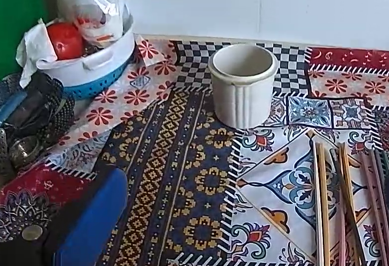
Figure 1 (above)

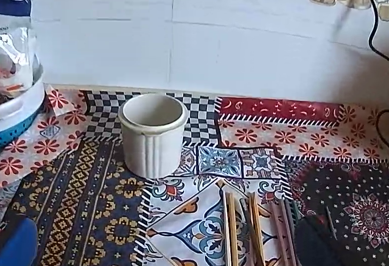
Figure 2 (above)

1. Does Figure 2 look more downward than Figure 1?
No.
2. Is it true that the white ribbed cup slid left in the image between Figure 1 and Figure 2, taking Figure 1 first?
Yes.
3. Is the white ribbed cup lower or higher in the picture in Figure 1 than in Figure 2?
Higher.
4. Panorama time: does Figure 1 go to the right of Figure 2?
No.
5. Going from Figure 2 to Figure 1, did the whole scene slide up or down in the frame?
Up.
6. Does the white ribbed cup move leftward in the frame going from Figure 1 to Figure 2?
Yes.
